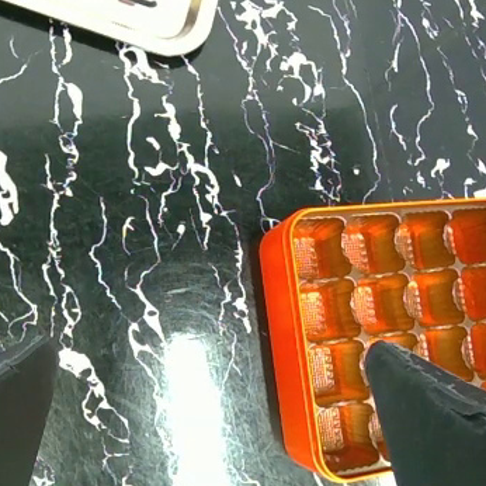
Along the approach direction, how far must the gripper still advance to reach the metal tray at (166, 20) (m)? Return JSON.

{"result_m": 0.347}

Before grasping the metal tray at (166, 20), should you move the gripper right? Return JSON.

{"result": false}

